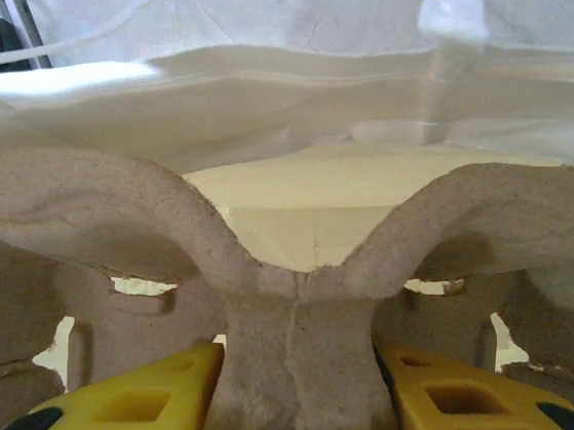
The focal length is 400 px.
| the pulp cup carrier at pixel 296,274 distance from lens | 0.067m. |
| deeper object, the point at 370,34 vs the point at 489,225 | The point at 370,34. |
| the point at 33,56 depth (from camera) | 0.398m. |
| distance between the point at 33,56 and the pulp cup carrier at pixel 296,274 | 0.449m. |
